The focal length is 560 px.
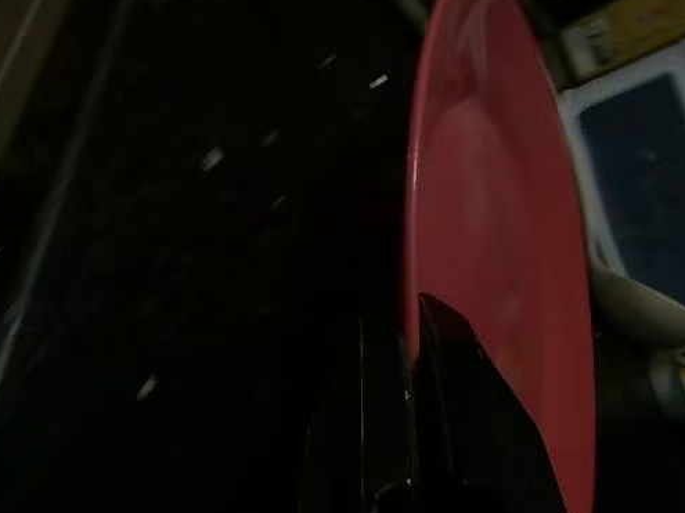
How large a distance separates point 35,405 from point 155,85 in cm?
7.6

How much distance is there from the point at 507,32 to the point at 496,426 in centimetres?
15.6

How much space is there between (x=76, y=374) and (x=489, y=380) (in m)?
0.07

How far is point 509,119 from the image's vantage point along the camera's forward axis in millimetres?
217

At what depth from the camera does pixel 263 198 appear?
6.06 inches

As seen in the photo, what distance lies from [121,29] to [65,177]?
0.04 m

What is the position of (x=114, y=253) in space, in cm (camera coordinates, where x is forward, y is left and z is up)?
(11.3, 4.5, 0.1)

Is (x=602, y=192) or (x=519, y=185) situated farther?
(x=602, y=192)

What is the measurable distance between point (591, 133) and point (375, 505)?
0.47 meters

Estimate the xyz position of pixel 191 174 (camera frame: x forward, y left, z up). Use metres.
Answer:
(0.135, 0.036, 0.020)

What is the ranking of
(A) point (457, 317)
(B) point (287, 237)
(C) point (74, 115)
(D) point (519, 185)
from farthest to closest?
(D) point (519, 185) > (B) point (287, 237) > (C) point (74, 115) > (A) point (457, 317)

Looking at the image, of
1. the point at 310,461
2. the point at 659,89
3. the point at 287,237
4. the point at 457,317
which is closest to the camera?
the point at 310,461

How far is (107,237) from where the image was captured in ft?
0.37

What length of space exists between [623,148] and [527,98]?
11.07 inches

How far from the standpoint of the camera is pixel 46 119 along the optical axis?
0.12 metres

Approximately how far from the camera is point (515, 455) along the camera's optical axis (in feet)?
0.23

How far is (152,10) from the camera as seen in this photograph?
0.453ft

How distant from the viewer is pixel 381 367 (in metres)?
0.08

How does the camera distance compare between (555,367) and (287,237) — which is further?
(555,367)

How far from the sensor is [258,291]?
0.469ft

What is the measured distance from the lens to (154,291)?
118mm

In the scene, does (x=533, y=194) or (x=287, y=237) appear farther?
(x=533, y=194)

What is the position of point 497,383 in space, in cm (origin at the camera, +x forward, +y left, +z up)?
(8.1, -2.2, -1.8)
